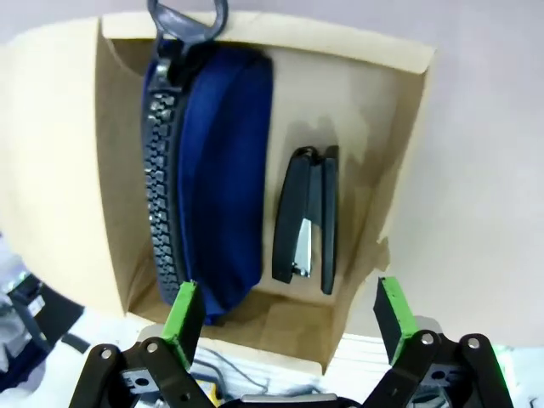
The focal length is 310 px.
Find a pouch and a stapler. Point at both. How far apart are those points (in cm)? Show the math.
Pouch: at (218, 170), depth: about 19.5 cm
Stapler: at (307, 223), depth: about 24.6 cm
Difference across the image: about 7.2 cm
Depth difference = 24.6 - 19.5 = 5.1 cm
Total distance = sqrt(difference across the image^2 + depth difference^2) = sqrt(7.2^2 + 5.1^2) = 8.8 cm
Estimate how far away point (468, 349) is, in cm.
8.1
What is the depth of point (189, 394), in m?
0.077
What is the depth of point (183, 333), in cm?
10.8
